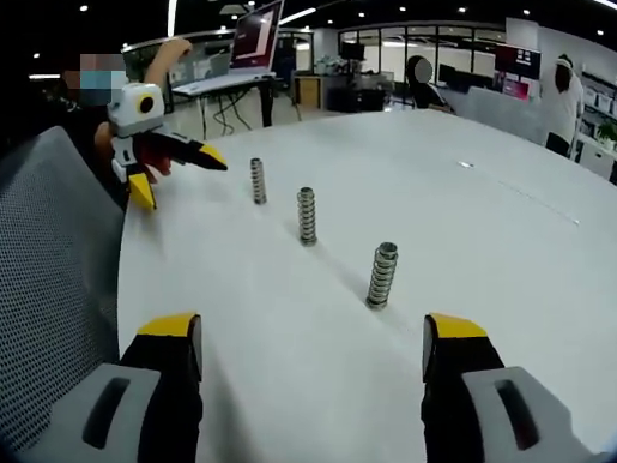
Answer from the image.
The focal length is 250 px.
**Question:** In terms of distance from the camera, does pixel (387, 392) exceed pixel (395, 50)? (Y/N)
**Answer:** N.

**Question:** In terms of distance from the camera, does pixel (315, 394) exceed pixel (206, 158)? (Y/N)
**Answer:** N.

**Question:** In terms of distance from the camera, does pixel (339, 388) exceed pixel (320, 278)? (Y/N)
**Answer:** N.

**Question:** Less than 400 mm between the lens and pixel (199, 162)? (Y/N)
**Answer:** Y.

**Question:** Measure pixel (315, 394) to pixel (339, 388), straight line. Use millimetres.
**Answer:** 15 mm.

